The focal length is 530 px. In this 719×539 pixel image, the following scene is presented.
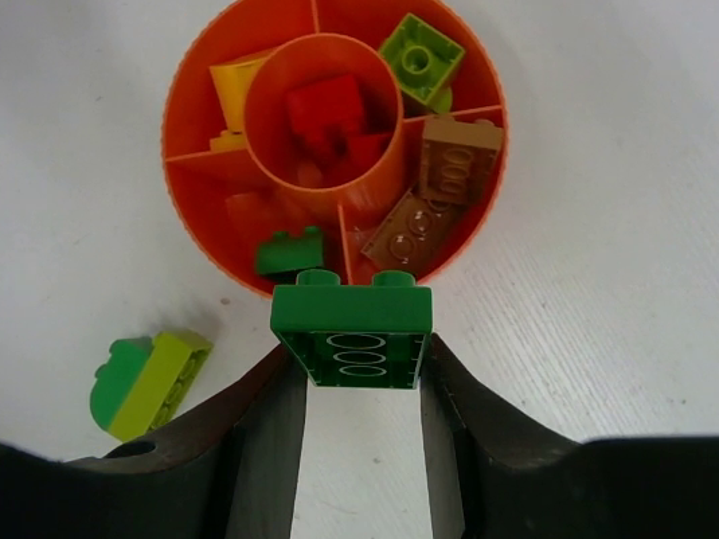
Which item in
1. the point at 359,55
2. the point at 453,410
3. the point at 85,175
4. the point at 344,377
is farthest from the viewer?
the point at 85,175

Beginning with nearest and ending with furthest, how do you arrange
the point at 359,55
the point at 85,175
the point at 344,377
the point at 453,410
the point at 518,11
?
the point at 453,410
the point at 344,377
the point at 359,55
the point at 518,11
the point at 85,175

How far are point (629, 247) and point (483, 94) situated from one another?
0.14 metres

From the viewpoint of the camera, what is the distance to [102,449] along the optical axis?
12.70 inches

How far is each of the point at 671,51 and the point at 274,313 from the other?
1.042 feet

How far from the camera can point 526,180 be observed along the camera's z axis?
309 mm

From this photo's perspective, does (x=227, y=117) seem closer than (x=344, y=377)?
No

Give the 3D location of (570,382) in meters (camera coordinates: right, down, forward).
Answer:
(0.121, 0.065, 0.297)

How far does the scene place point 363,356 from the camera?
0.14 metres

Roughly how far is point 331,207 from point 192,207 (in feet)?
0.21

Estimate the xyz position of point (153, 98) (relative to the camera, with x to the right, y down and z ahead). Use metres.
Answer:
(-0.128, -0.107, 0.338)

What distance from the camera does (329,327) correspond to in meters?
0.10

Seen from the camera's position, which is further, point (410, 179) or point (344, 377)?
point (410, 179)

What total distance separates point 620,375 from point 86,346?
0.32 meters

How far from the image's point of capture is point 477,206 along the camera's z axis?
24.2 cm

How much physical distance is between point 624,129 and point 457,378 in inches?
10.40

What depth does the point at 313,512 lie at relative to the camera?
0.31 meters

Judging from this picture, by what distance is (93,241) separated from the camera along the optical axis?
335mm

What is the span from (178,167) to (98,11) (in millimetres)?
185

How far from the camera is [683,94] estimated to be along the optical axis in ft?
1.00

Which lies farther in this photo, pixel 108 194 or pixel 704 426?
pixel 108 194

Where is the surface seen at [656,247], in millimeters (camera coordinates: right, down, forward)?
(172, -12, 298)

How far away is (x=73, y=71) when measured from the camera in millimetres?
346
